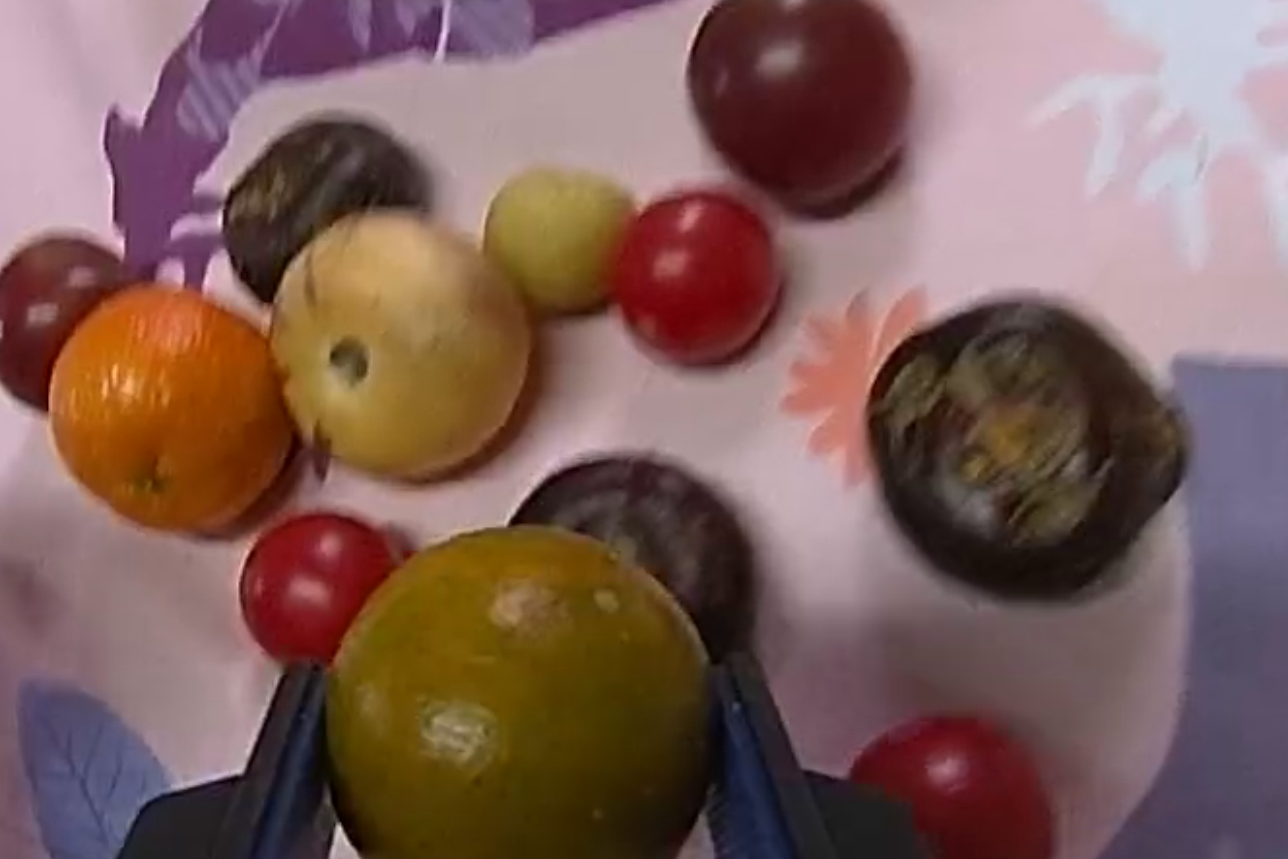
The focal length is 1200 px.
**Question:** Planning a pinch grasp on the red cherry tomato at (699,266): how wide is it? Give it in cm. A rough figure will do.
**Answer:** The estimated width of the red cherry tomato at (699,266) is 3 cm.

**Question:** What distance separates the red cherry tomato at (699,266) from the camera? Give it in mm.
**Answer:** The distance from the camera to the red cherry tomato at (699,266) is 193 mm.

